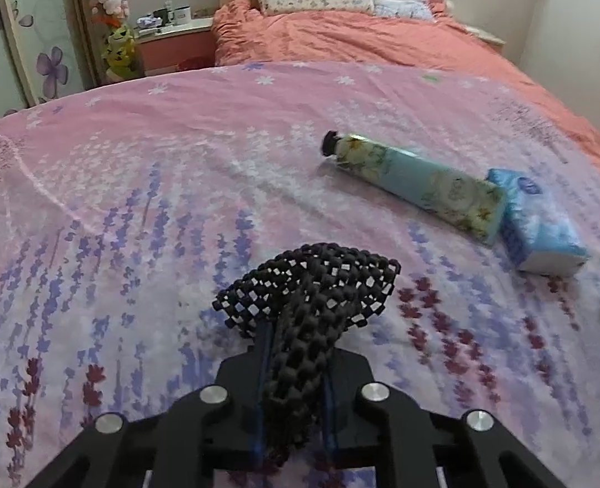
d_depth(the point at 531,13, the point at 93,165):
1742 mm.
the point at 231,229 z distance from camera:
173 mm.
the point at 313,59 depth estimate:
1053 mm.
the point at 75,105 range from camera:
285 mm.
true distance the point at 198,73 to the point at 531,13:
3280 mm.
